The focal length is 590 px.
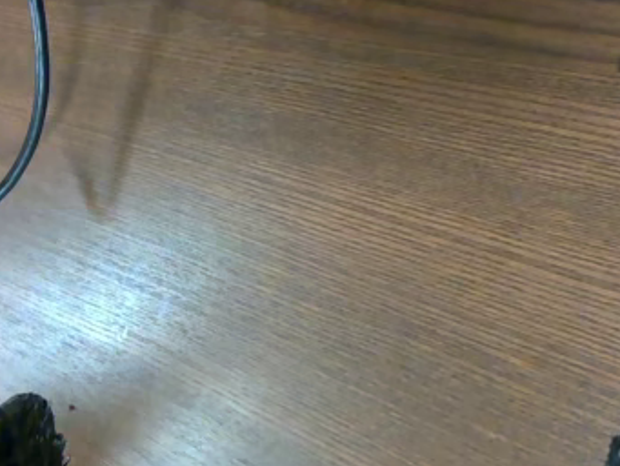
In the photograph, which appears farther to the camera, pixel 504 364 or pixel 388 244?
pixel 388 244

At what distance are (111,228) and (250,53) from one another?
0.386ft

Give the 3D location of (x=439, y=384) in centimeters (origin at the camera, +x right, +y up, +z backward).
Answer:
(4.8, -5.7, -22.0)

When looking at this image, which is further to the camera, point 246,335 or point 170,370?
point 170,370

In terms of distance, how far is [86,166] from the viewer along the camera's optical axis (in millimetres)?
313

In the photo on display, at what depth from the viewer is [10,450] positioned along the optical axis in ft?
0.282

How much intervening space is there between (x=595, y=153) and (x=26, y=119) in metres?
0.296

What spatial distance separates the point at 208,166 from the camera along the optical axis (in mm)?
270

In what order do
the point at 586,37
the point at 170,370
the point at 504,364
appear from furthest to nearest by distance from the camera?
1. the point at 170,370
2. the point at 504,364
3. the point at 586,37

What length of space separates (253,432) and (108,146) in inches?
6.20

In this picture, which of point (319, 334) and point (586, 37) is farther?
point (319, 334)

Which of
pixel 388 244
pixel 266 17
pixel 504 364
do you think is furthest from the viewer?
pixel 266 17

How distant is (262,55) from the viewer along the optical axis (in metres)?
0.251

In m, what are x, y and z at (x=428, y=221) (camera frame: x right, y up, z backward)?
(0.044, 0.004, -0.217)

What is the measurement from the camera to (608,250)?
0.610ft

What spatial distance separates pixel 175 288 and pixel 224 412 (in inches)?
2.43

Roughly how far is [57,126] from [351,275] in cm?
19.1

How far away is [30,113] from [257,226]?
0.167 meters

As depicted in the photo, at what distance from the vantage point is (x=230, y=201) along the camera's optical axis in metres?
0.265

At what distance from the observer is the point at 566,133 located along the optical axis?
190mm

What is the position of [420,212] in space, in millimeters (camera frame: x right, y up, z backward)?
(42, 8, -219)

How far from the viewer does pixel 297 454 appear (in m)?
0.255

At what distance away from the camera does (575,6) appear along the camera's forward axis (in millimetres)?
186
